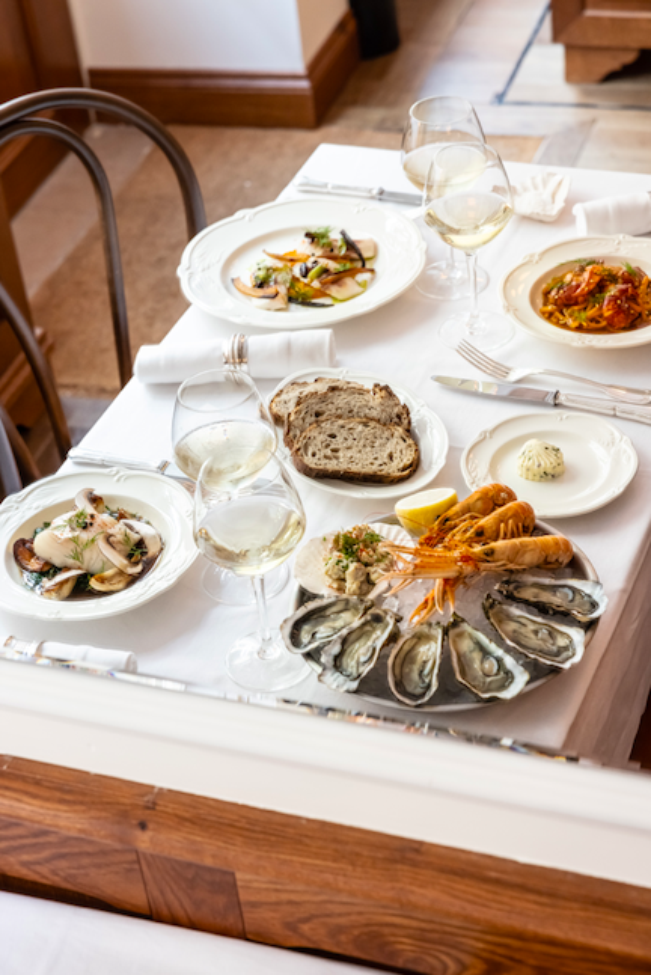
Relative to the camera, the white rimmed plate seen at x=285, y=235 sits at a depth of 2.01 m.
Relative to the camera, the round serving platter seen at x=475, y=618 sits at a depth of 1.39 m.
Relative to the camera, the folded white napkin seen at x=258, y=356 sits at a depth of 1.74 m.
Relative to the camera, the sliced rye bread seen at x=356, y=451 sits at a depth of 1.59 m.
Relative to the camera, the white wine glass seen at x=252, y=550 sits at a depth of 1.33 m.
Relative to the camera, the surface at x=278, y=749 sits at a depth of 1.07 m.
